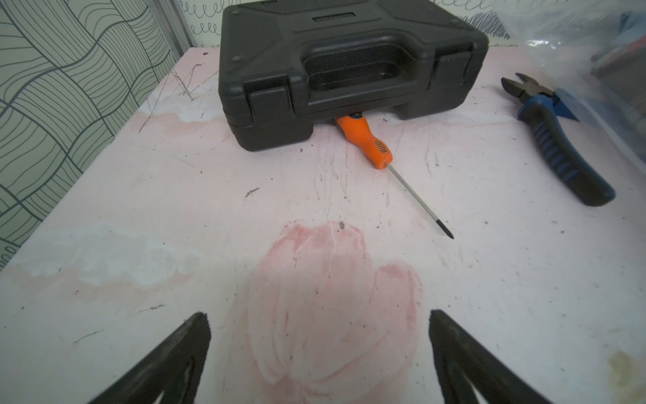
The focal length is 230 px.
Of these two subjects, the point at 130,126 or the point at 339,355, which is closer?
the point at 339,355

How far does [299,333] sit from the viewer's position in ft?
0.450

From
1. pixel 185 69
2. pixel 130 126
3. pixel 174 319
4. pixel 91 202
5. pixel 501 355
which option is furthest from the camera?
pixel 185 69

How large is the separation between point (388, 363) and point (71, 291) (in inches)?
8.60

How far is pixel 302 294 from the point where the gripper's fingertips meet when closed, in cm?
5.6

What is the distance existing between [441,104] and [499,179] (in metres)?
0.085

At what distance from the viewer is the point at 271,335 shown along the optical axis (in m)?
0.138

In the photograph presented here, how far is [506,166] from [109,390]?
10.68 inches

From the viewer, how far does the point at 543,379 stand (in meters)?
0.119

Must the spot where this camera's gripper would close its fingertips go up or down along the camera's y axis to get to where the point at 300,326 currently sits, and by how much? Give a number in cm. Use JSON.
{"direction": "down", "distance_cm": 2.5}

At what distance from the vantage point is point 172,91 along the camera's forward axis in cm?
30.4

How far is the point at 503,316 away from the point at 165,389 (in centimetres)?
17.3

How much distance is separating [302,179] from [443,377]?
0.155 meters

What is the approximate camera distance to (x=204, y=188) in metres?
0.205

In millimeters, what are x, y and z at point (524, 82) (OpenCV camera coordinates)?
(221, -115, 243)

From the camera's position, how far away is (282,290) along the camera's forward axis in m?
0.152

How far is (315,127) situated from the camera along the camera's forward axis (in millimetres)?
240

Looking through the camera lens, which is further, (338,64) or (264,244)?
(338,64)

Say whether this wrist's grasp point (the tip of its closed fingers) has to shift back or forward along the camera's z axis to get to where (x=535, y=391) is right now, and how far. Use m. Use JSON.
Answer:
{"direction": "back", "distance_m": 0.037}

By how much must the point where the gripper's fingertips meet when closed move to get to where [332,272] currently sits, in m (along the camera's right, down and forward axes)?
(0.009, -0.001, 0.061)

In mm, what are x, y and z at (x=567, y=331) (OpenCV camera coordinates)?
(143, 73, 130)

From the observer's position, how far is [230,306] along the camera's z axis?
148 millimetres

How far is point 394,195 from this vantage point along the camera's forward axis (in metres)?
0.189

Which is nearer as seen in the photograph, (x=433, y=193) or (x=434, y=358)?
(x=434, y=358)

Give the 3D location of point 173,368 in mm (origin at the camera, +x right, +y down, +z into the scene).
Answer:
(-48, 53, 74)

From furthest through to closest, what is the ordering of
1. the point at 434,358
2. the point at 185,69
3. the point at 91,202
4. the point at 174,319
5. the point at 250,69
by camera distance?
the point at 185,69 > the point at 91,202 > the point at 250,69 > the point at 174,319 > the point at 434,358

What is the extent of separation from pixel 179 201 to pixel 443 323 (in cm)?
20.8
